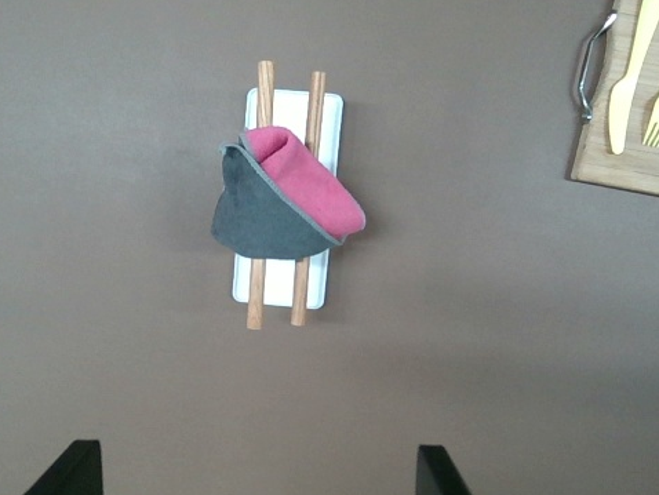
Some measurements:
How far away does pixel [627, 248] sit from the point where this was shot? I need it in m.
~0.62 m

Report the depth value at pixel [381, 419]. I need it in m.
~0.63 m

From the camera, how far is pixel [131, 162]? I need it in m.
~0.60 m

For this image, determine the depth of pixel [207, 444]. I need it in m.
~0.63 m

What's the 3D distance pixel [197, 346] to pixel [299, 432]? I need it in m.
~0.16 m

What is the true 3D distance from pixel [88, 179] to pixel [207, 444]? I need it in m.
~0.35 m

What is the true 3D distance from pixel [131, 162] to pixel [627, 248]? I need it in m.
~0.57 m

